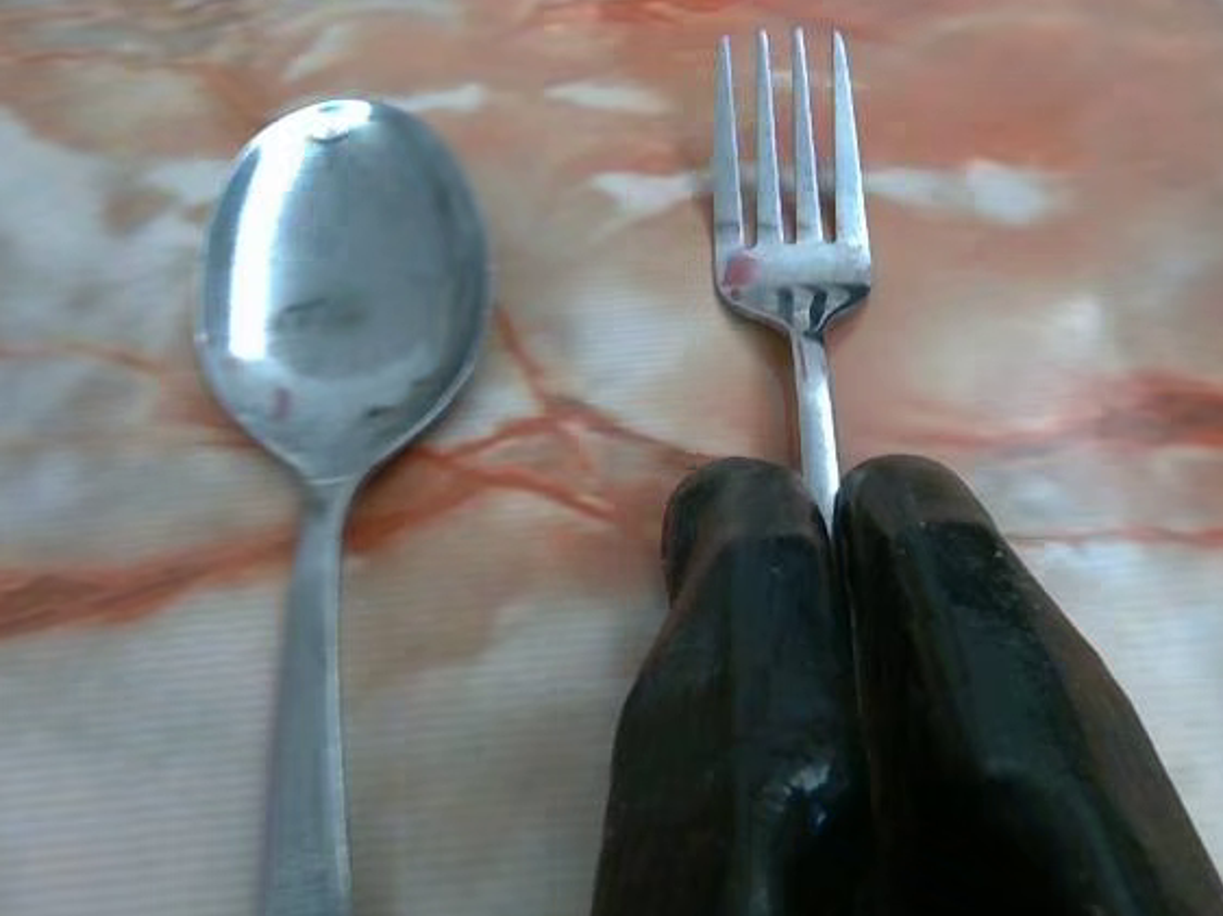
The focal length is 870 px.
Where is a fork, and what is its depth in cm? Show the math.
Location: (806, 281)
Edge pixels: (714, 279), (871, 276)
Size in the image = √((871 − 714)² + (279 − 276)²) = 157 px
Physical size ≈ 2.3 cm
Depth = focal length × physical size ÷ size in the image = 870 × 2.3 ÷ 157 = 12.7 cm
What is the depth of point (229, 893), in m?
0.09
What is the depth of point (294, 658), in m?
0.10
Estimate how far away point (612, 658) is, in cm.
9.9
